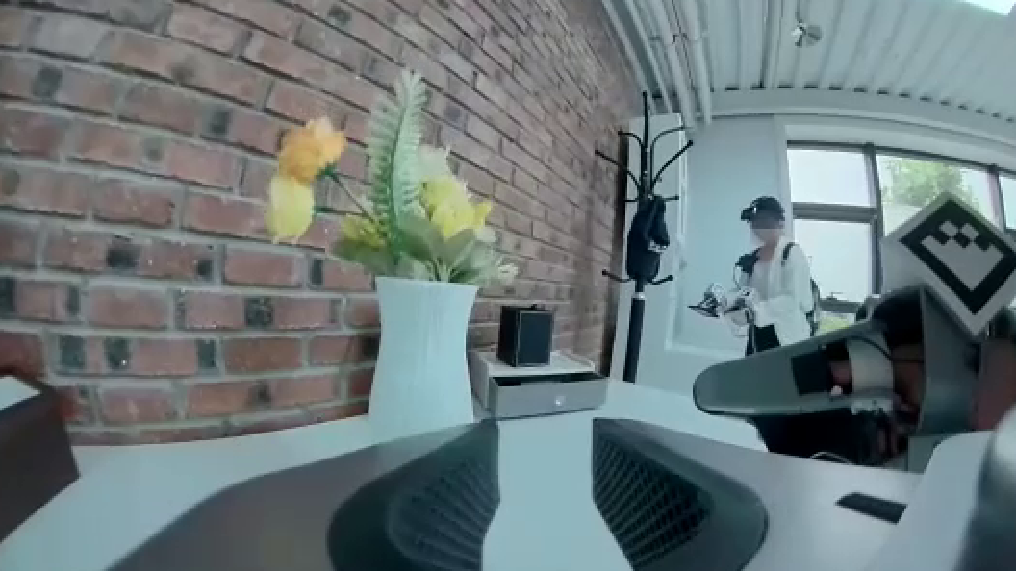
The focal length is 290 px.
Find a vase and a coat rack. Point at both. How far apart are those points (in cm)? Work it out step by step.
Vase: pixel (424, 354), depth ≈ 20.5 cm
Coat rack: pixel (637, 318), depth ≈ 106.6 cm
Difference across the image ≈ 44.7 cm
Depth difference = 106.6 - 20.5 = 86.1 cm
Straight-line distance = √(difference across the image² + depth difference²) = √(44.7² + 86.1²) = 97.0 cm
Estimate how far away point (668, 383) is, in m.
1.293
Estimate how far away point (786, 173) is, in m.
2.020
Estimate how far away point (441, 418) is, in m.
0.214
